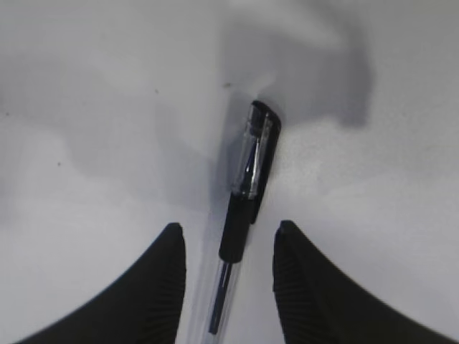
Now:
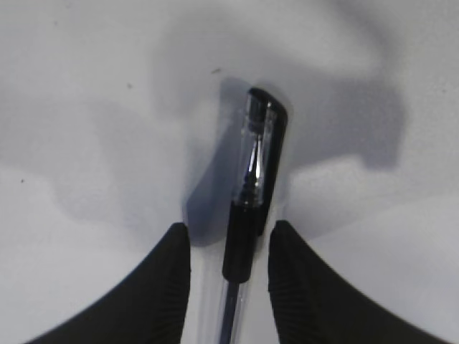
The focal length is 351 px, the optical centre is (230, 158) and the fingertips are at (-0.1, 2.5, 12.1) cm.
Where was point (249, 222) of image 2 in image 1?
[245, 211]
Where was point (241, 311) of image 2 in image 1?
[232, 290]
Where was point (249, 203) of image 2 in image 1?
[246, 193]
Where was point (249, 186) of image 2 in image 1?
[247, 179]
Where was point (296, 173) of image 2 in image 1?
[284, 172]
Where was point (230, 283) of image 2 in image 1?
[225, 263]
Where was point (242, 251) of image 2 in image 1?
[237, 236]
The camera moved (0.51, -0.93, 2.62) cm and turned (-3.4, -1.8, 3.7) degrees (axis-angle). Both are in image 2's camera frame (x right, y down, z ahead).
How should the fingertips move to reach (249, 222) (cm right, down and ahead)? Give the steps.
Same point in image 1: (245, 211)
Lens distortion: small
Without the rotation = (245, 211) rotated by (3.4, 1.8, -3.7) degrees = (259, 189)
Disparity in y = 189 - 222 = -33 px
Pixels from centre = 189 - 158 = 31 px
Depth = (focal length × move down - pixels from centre × move ahead) / disparity = (351 × (-0.93) - 31 × 2.62) / (-33) = (-326.43 - 81.22) / (-33) = -407.65 / (-33) = 12.4 cm
Right of the camera = (x - centre x) × depth / focal length = (249 - 230) × 12.4 / 351 = 0.7 cm
Down from the camera = (y - centre y) × depth / focal length = (222 - 158) × 12.4 / 351 = 2.3 cm
Offset = (right, down, depth) - fingertips = (0.7, 2.3, 12.4) - (-0.1, 2.5, 12.1) = (0.8, -0.2, 0.3) cm
Would closing now pinch that exact spot? yes
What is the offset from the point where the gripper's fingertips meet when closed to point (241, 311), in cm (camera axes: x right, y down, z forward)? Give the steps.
Same point in image 1: (232, 290)
Lens distortion: small
Without the rotation = (232, 290) rotated by (3.4, 1.8, -3.7) degrees = (251, 266)
Disparity in y = 266 - 311 = -45 px
Pixels from centre = 266 - 158 = 108 px
Depth = (focal length × move down - pixels from centre × move ahead) / disparity = (351 × (-0.93) - 108 × 2.62) / (-45) = (-326.43 - 282.96) / (-45) = -609.39 / (-45) = 13.5 cm
Right of the camera = (x - centre x) × depth / focal length = (241 - 230) × 13.5 / 351 = 0.4 cm
Down from the camera = (y - centre y) × depth / focal length = (311 - 158) × 13.5 / 351 = 5.9 cm
Offset = (right, down, depth) - fingertips = (0.4, 5.9, 13.5) - (-0.1, 2.5, 12.1) = (0.5, 3.4, 1.4) cm
Would closing now pinch that exact spot? no
